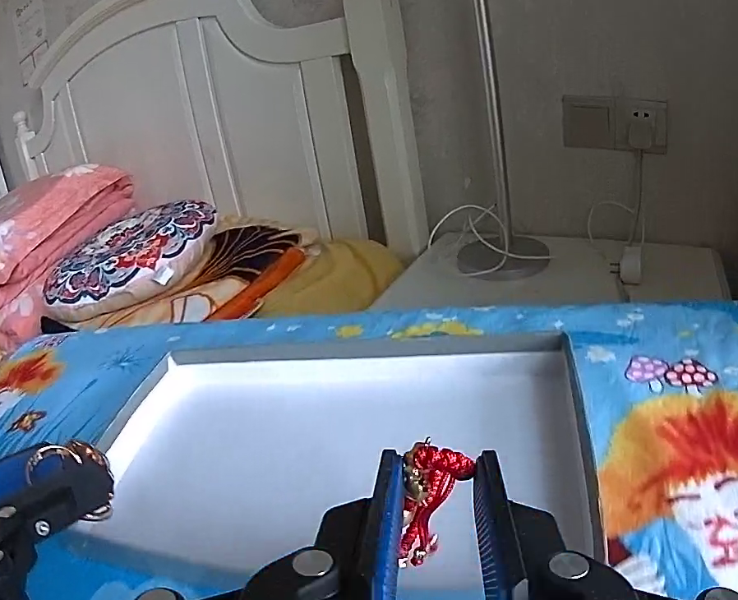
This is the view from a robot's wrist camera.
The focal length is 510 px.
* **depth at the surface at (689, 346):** 30.1 centimeters
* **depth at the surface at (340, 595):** 6.6 centimeters
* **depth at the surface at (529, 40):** 70.9 centimeters
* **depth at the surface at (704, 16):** 54.9 centimeters
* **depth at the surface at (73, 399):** 38.3 centimeters
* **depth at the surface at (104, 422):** 35.2 centimeters
